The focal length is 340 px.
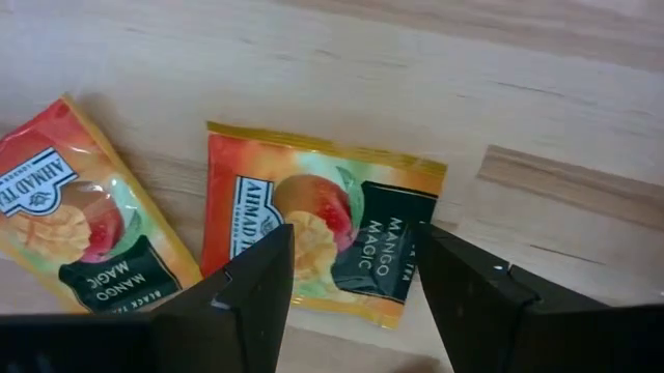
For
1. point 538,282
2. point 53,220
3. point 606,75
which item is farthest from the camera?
point 53,220

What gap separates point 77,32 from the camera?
103mm

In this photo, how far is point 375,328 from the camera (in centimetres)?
13.1

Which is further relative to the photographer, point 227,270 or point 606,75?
point 606,75

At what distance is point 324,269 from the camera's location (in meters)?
0.122

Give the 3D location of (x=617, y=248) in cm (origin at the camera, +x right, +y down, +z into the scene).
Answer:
(9.9, 2.2, 11.5)

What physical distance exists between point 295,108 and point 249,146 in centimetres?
1.9

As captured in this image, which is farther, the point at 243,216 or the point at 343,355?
the point at 343,355

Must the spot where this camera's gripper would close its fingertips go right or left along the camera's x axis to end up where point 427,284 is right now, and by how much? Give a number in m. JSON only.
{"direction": "right", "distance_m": 0.020}

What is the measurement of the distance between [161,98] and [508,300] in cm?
11.1

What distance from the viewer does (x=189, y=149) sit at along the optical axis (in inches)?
4.45

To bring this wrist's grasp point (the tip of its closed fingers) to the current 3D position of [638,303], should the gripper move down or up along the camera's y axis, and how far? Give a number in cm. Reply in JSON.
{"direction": "down", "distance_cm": 2.4}

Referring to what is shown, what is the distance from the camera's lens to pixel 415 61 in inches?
3.95

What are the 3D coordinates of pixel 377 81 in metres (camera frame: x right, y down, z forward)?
(0.014, -0.031, 0.103)

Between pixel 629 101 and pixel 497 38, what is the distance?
4.4 centimetres

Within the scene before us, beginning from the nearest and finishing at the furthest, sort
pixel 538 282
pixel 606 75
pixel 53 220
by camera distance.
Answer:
pixel 538 282 → pixel 606 75 → pixel 53 220

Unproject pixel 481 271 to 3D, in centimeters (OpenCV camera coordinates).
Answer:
(3.4, 1.9, 7.5)

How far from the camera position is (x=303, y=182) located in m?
0.111

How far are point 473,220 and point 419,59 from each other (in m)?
0.056

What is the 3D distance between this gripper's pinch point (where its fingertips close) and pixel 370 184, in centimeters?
1.9

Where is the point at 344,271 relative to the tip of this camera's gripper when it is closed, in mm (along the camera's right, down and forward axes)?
(-5, 13, 12)

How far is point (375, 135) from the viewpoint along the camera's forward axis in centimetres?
10.8

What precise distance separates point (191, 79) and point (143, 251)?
0.065 m

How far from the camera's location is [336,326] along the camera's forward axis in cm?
13.2

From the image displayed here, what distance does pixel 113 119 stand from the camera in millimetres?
111

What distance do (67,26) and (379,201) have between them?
112 mm
